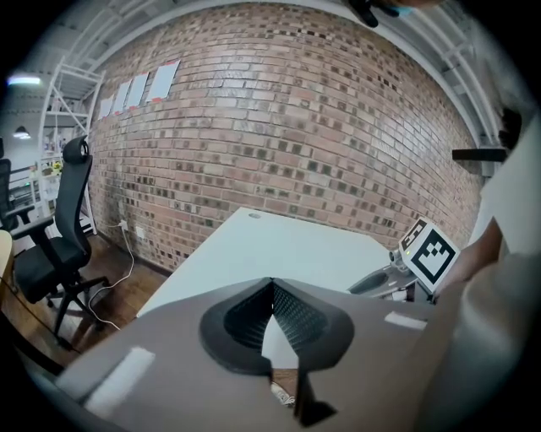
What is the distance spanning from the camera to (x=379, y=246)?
546 millimetres

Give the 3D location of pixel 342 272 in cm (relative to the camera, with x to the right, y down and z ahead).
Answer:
(20.4, 16.3, 31.2)

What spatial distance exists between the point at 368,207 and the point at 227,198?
32.30 inches

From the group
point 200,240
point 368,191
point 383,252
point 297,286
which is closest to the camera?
point 297,286

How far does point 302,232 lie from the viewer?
0.528 metres

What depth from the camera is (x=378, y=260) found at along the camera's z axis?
1.344 ft

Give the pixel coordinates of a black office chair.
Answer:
[50,245]

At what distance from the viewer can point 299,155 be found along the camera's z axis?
58.8 centimetres

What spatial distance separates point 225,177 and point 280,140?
33.7cm

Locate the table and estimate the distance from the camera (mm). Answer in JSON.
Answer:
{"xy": [279, 245], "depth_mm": 392}

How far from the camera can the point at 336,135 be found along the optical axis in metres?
0.545

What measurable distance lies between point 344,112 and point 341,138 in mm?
153

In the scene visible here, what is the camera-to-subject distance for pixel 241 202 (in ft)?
2.198

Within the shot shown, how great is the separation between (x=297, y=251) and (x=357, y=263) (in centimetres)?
22.3

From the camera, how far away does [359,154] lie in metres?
0.565

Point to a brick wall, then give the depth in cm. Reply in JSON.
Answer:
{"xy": [297, 135], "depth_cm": 55.8}

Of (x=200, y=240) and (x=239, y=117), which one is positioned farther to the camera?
(x=200, y=240)

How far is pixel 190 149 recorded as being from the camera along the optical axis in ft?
1.941

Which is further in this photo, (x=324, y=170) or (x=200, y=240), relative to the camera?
(x=200, y=240)

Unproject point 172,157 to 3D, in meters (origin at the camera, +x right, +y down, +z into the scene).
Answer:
(-0.571, -0.340, 0.603)
